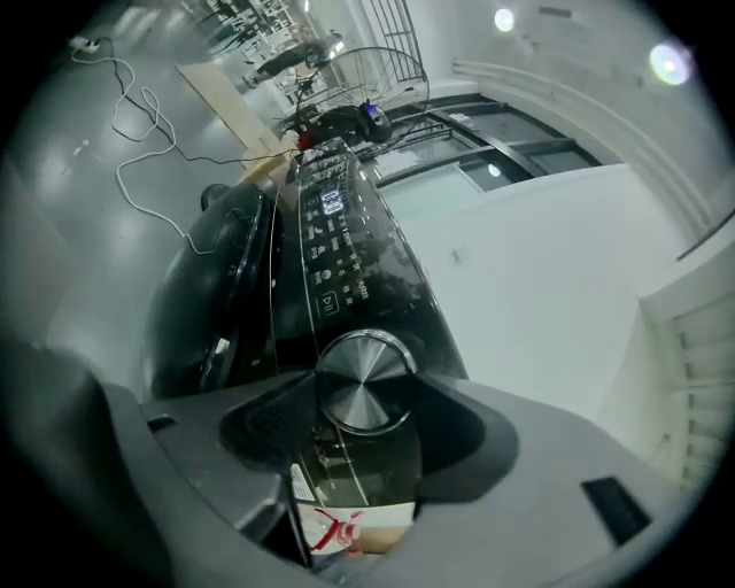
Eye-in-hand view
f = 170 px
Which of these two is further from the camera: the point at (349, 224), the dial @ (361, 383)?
the point at (349, 224)
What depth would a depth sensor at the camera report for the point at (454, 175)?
153.8 cm
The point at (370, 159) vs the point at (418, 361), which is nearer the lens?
the point at (418, 361)
